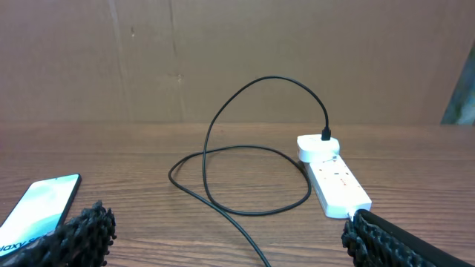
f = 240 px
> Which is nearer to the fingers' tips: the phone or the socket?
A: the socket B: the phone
A: the socket
